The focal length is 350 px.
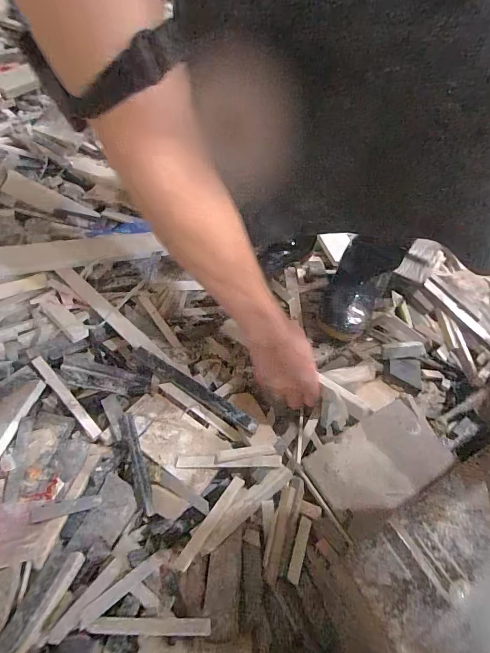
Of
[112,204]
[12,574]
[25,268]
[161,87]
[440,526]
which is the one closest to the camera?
[161,87]

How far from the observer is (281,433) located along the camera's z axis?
0.496 meters

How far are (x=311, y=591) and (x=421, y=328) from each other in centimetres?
55.0

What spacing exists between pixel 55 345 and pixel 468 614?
21.57 inches

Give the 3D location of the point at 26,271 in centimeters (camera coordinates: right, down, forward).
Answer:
(-35.1, -8.8, 56.8)

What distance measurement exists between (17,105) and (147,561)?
87.1 centimetres

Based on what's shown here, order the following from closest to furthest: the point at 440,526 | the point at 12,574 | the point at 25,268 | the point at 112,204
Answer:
the point at 440,526 < the point at 12,574 < the point at 25,268 < the point at 112,204

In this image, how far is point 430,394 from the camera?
659 millimetres

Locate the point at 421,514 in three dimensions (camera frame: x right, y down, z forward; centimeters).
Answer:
(14.4, 15.3, 29.0)

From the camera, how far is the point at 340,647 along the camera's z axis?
1.152ft

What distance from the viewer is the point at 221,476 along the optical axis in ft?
1.519

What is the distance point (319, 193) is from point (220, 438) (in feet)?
1.211

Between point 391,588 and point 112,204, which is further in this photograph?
point 112,204

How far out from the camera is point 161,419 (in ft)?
1.589

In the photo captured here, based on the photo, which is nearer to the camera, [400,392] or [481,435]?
[400,392]

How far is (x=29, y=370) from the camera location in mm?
486

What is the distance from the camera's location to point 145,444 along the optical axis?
0.459 m

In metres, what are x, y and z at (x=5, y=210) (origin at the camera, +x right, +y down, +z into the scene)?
(-0.441, -0.213, 0.653)

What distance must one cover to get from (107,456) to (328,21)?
55.5 cm

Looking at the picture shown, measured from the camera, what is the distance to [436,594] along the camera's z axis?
25.6 centimetres

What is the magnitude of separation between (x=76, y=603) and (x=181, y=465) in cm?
16.1

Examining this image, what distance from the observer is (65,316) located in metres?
0.549

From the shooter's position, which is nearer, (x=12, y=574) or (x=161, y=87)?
(x=161, y=87)
